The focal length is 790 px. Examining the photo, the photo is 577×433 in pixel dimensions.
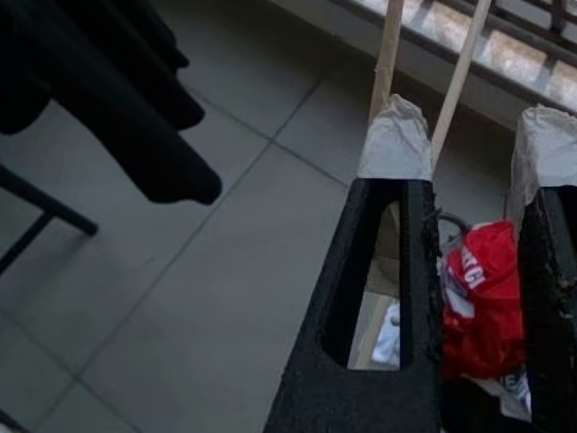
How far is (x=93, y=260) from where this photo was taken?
1725 millimetres

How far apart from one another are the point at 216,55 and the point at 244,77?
9.7 cm

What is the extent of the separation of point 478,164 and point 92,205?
82.9 cm

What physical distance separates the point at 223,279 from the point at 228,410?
0.831 ft

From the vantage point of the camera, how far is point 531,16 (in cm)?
124.5

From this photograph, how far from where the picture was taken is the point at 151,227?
1.711 m

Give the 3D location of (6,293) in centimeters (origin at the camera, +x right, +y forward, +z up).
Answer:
(-57.2, 176.0, -15.4)

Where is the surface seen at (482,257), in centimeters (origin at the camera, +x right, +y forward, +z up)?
(25.6, 102.5, -5.4)

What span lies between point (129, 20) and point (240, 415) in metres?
0.778

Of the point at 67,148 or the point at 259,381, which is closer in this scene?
the point at 259,381

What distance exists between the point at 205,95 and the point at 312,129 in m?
0.276

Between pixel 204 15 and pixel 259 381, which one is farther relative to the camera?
pixel 204 15

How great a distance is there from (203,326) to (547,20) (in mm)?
859

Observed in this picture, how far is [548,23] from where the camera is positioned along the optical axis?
4.033 feet

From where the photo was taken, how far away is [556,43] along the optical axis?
1235mm

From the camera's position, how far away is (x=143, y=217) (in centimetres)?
172.7

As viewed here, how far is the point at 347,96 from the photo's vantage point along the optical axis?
5.540 feet

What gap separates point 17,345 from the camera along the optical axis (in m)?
1.700

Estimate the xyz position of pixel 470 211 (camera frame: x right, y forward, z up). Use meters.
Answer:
(0.352, 1.502, 0.009)

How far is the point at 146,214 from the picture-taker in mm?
1723
